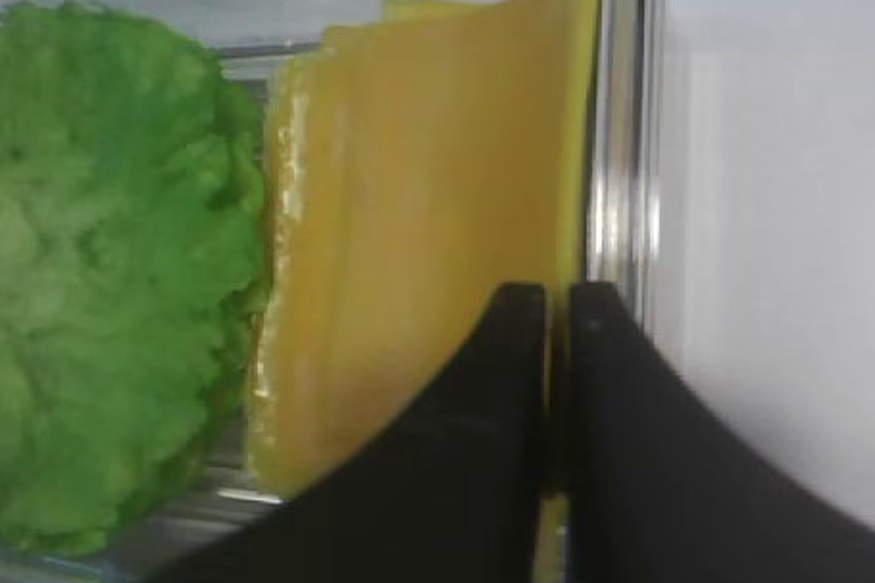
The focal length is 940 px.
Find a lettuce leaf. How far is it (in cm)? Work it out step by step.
Position in the image: (104, 195)
Edges: (102, 10), (102, 543)
Size in pixels = 543 − 10 = 533 px
Real size ≈ 11.4 cm
Depth = focal length × real size / size in pixels = 940 × 11.4 / 533 = 20.1 cm
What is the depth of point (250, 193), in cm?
19.4
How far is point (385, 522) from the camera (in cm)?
6.4
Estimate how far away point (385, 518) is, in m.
0.07
